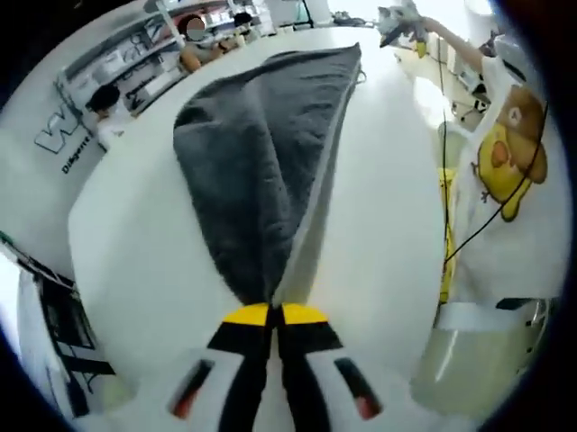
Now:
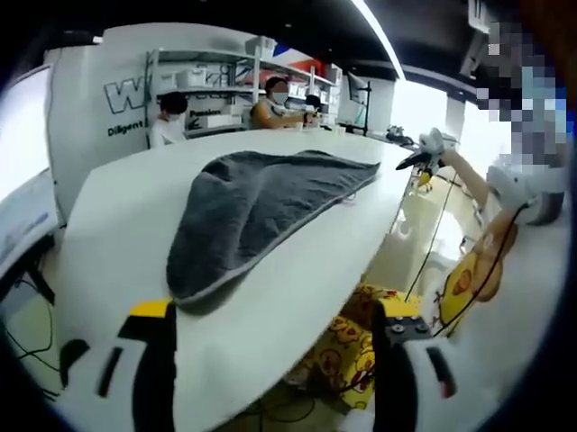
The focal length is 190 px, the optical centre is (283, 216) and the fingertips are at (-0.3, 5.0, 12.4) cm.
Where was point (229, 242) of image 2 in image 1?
[274, 195]
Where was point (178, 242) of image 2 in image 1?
[210, 227]
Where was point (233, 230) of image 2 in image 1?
[269, 178]
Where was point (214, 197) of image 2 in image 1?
[212, 146]
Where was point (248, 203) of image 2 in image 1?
[264, 129]
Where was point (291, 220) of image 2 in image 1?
[324, 124]
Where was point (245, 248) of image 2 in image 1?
[296, 184]
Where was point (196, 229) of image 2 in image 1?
[224, 197]
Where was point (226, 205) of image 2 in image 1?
[237, 144]
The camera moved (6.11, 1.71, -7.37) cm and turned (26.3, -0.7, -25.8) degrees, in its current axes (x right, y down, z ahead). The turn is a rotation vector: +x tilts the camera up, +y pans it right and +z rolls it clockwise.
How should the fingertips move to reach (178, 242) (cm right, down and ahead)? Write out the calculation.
Match in image 1: (210, 227)
Lens distortion: too large to triangulate
Depth by eye: about 21.4 cm
Right of the camera: about -13.4 cm
Down from the camera: about 3.3 cm
From the fingertips = (right, down, depth) - fingertips = (-13.4, 3.3, 21.4) - (-0.3, 5.0, 12.4) = (-13.1, -1.7, 9.0) cm
If I closed now, would that point be between the fingertips? no
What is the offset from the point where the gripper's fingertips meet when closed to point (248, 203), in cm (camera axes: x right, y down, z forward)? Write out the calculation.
Match in image 1: (264, 129)
Lens distortion: small
With the camera's turn undone = (264, 129) rotated by (-26.3, 0.7, 25.8) degrees = (286, 220)
Disparity in x = 286 - 248 = 38 px
Pixels from centre = 286 - 283 = 3 px
Depth = (focal length * move right - pixels from centre * move ahead) / disparity = (190 * 6.11 - 3 * (-7.37)) / 38 = (1160.9 - (-22.11)) / 38 = 1183.01 / 38 = 31.1 cm
Right of the camera = (x - centre x) * depth / focal length = (248 - 283) * 31.1 / 190 = -5.7 cm
Down from the camera = (y - centre y) * depth / focal length = (203 - 216) * 31.1 / 190 = -2.1 cm
From the fingertips = (right, down, depth) - fingertips = (-5.7, -2.1, 31.1) - (-0.3, 5.0, 12.4) = (-5.4, -7.1, 18.7) cm
If I closed now, would that point be between the fingertips? no
